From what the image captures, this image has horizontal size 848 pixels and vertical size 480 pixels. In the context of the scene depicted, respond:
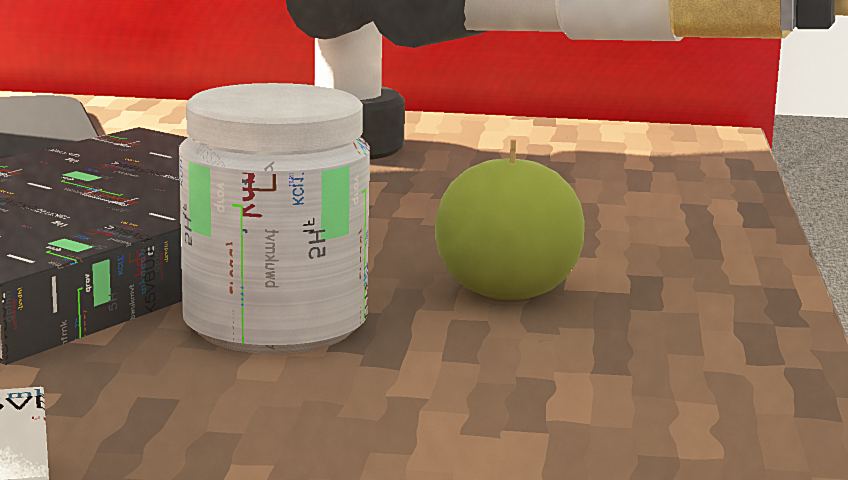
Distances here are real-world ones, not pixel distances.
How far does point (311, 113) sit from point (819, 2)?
0.822ft

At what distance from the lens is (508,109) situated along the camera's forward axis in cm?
110.9

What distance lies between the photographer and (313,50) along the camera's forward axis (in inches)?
43.83

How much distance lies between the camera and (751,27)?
73.5 cm

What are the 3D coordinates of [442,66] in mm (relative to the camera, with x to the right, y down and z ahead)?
(13, -122, 1106)

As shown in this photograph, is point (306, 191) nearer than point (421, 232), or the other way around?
point (306, 191)

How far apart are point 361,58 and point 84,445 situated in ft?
1.445

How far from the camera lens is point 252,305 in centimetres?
62.5

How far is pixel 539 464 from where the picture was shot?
54.3 cm

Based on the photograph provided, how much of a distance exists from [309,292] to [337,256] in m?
0.018

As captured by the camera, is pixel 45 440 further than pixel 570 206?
No

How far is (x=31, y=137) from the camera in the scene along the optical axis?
3.091 ft

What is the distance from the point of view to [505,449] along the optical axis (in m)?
0.554

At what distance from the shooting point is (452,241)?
687 millimetres

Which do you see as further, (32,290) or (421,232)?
(421,232)

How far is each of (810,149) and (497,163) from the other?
4083 millimetres

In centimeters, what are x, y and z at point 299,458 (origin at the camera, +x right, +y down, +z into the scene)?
(-4.3, 7.6, 54.3)

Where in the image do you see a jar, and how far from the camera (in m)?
[274, 217], 0.614 m
